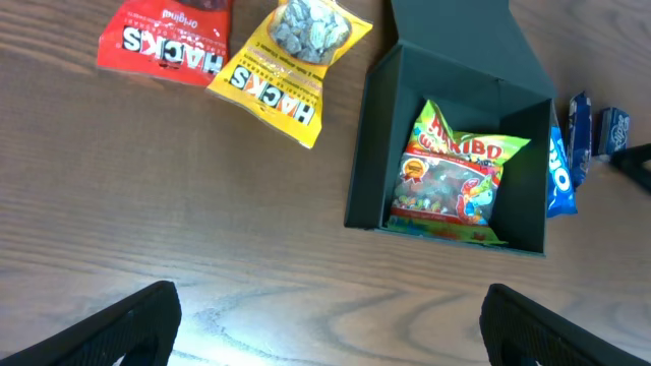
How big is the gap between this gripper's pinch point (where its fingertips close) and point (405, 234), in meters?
0.215

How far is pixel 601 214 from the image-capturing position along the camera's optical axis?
1.578ft

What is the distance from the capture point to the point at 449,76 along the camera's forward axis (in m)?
0.360

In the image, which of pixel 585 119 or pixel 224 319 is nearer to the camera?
pixel 224 319

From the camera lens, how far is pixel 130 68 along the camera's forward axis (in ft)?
0.998

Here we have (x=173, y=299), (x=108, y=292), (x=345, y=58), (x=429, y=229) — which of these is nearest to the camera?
(x=173, y=299)

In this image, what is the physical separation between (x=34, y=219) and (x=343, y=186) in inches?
11.26

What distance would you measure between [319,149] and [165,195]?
16.2cm

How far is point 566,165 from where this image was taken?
0.421 m

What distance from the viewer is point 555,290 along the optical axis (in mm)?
442

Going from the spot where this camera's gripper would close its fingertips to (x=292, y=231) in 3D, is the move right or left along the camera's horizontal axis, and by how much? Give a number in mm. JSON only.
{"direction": "left", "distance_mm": 36}

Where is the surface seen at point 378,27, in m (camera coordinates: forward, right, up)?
(0.402, 0.062, 0.190)

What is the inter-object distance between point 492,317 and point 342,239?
0.276 meters

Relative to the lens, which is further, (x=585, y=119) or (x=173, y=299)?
(x=585, y=119)

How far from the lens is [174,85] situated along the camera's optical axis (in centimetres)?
32.7

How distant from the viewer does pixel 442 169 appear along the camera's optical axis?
37.2 centimetres

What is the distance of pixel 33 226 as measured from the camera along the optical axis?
0.282 m

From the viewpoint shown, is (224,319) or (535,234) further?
(535,234)

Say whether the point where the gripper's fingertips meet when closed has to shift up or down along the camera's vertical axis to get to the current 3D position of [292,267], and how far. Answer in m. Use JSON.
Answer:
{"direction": "down", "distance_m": 0.054}

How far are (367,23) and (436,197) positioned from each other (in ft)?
0.685

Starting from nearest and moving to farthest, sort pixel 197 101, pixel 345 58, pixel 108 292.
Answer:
pixel 108 292 → pixel 197 101 → pixel 345 58

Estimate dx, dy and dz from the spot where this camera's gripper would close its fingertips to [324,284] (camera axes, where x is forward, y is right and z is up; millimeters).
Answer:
(256, -2, -73)

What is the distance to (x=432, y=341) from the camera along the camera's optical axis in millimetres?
382

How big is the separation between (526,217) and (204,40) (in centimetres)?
38.5

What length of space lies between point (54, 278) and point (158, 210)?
0.099 m

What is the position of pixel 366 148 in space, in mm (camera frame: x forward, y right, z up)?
(347, 41, 36)

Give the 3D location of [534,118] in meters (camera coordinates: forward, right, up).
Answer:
(0.382, 0.241, 0.076)
